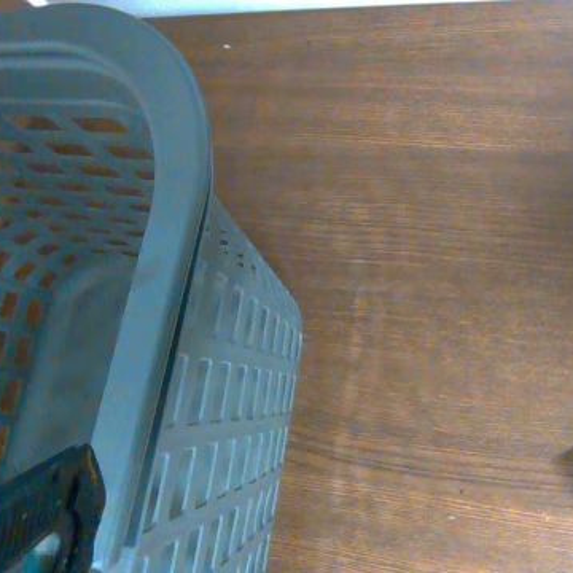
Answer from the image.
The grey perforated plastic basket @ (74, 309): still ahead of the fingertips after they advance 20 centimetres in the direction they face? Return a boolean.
true
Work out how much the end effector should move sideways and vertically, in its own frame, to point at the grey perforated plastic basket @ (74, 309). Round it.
25 centimetres to the left and 14 centimetres down
